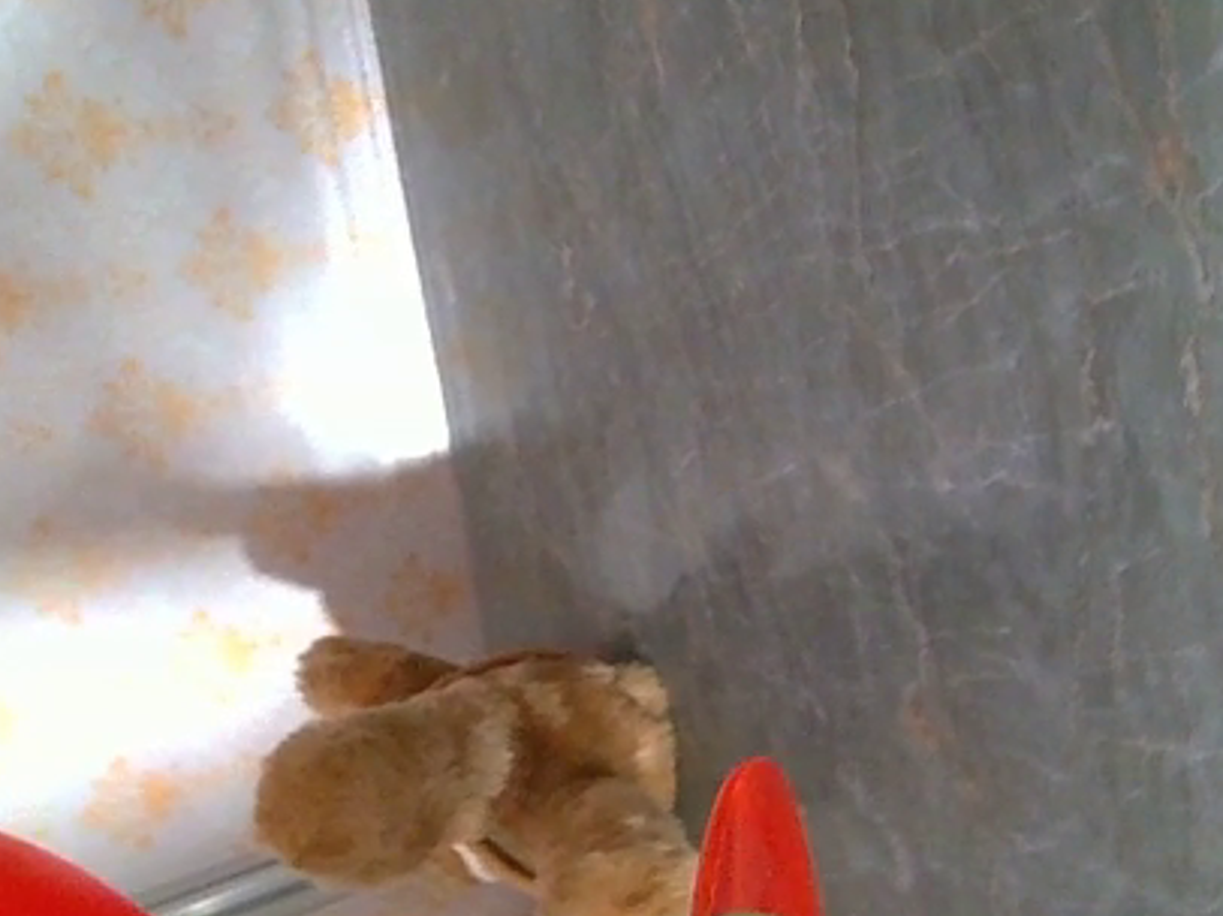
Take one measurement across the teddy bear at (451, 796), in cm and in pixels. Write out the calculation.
Physical size ≈ 14.5 cm
Edges: (260, 783), (672, 812)
Apparent size = √((672 − 260)² + (812 − 783)²) = 413 px
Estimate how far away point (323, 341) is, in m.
0.665
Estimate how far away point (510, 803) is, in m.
0.479
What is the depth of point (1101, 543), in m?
0.271
